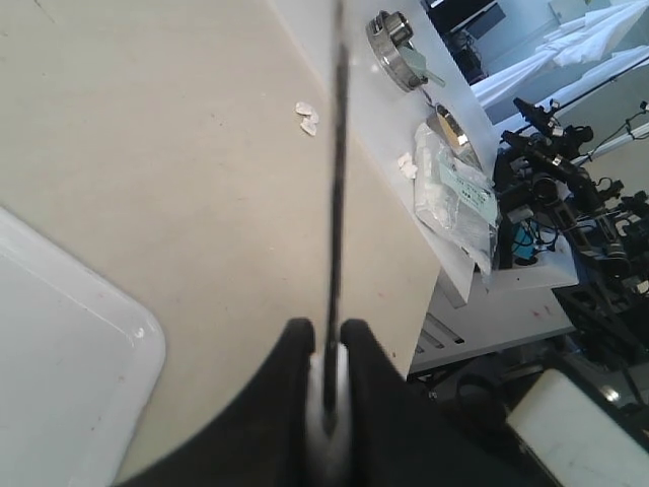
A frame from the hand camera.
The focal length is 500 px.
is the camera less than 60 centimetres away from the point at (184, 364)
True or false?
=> True.
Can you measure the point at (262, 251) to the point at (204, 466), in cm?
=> roughly 45.1 centimetres
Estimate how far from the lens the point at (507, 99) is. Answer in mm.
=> Around 3511 millimetres.
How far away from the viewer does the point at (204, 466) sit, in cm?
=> Looks like 6.2 centimetres.
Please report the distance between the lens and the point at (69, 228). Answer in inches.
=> Roughly 14.0 inches.
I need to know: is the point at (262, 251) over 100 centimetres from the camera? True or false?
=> False.
